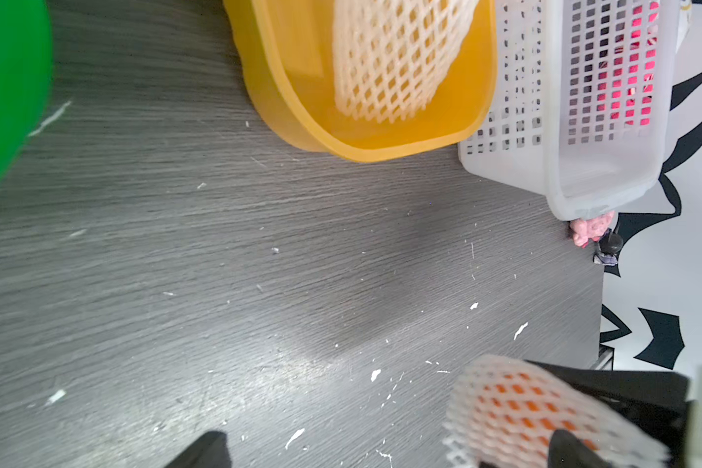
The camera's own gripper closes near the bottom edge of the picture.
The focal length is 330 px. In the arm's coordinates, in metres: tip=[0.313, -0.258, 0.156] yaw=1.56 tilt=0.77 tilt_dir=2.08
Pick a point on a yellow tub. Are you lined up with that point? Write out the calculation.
Yellow tub: at (287, 113)
Going straight down, the gripper lands at: (234, 333)
Error right in the image: about 0.010 m
Error up in the image: about 0.107 m
Image right, in the arm's axes = (cos(yaw), sin(yaw)) = (cos(1.56), sin(1.56)) = (0.011, 1.000)
Image up, in the arm's axes = (-sin(yaw), cos(yaw)) = (-1.000, 0.011)
Move = error right * image right + error up * image up = 0.010 * (0.011, 1.000) + 0.107 * (-1.000, 0.011) = (-0.107, 0.011) m
New position = tip + move = (0.313, -0.258) + (-0.107, 0.011) = (0.206, -0.247) m
Distance to move = sqrt((-0.107)^2 + 0.011^2) = 0.108 m
Lined up (within 0.02 m)? 0.108 >= 0.02, so no
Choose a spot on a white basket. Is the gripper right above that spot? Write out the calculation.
White basket: at (605, 189)
Going straight down, the gripper lands at: (234, 333)
Error right in the image: about 0.275 m
Error up in the image: about 0.088 m
Image right, in the arm's axes = (cos(yaw), sin(yaw)) = (cos(1.56), sin(1.56)) = (0.011, 1.000)
Image up, in the arm's axes = (-sin(yaw), cos(yaw)) = (-1.000, 0.011)
Move = error right * image right + error up * image up = 0.275 * (0.011, 1.000) + 0.088 * (-1.000, 0.011) = (-0.085, 0.276) m
New position = tip + move = (0.313, -0.258) + (-0.085, 0.276) = (0.228, 0.018) m
Distance to move = sqrt((-0.085)^2 + 0.276^2) = 0.289 m
Lined up (within 0.02 m)? 0.289 >= 0.02, so no
